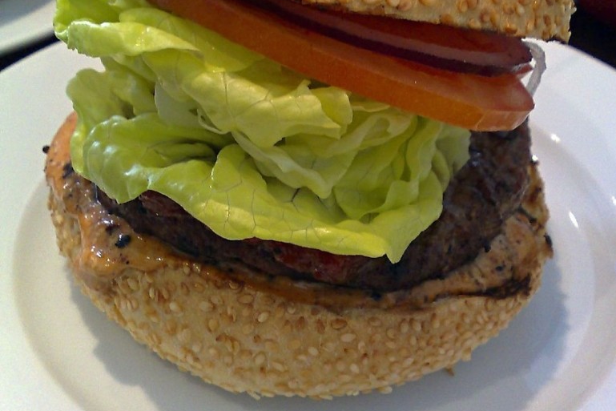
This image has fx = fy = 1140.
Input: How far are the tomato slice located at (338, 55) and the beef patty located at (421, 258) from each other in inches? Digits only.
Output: 2.1
